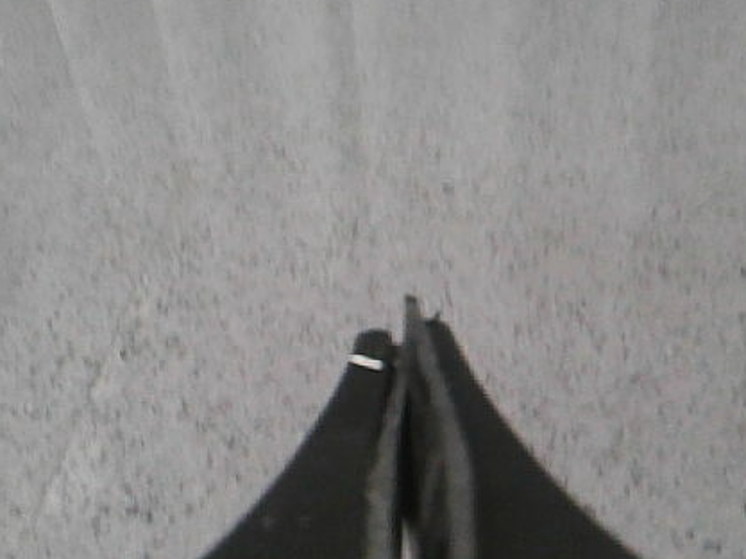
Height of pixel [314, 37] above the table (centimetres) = 0.0
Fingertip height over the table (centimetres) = 13.8
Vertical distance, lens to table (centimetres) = 22.8
